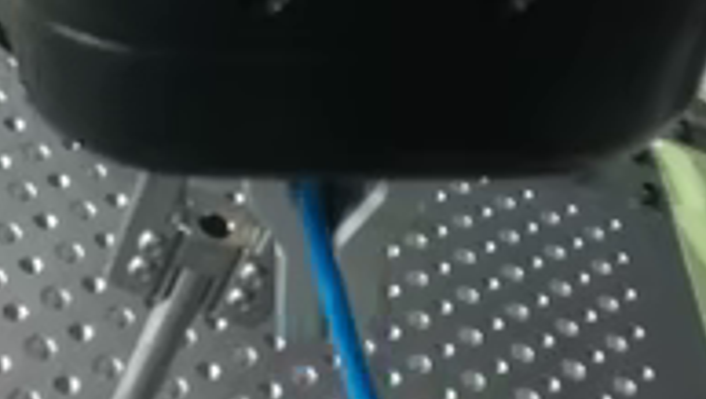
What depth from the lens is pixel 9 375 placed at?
299 millimetres

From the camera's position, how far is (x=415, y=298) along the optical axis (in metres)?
0.39

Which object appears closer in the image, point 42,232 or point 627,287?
point 42,232

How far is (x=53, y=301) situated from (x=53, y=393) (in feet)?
0.12

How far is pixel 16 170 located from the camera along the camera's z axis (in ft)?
1.16

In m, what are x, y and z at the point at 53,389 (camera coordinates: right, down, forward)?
(-0.084, 0.053, 0.302)

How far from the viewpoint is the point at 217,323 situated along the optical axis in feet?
1.13

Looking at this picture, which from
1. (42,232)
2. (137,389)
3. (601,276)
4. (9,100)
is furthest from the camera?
(601,276)

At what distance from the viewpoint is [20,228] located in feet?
1.11

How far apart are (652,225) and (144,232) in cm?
33.3

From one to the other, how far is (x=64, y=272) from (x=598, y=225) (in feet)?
0.76

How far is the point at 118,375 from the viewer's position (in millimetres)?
315

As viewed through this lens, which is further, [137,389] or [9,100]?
[9,100]

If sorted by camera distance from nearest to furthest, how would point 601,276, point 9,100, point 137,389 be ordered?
point 137,389
point 9,100
point 601,276

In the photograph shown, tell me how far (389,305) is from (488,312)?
0.04 metres

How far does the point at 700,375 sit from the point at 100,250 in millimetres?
228

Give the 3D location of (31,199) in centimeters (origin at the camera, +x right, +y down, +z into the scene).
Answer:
(-10.3, 0.0, 34.9)

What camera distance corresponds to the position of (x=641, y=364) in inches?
16.35

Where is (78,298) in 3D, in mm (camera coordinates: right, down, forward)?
(-83, 30, 328)

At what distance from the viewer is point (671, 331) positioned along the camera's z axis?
0.44 meters

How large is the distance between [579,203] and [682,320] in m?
0.06

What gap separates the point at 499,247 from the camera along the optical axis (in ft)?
1.41

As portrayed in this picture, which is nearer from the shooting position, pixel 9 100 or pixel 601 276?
pixel 9 100
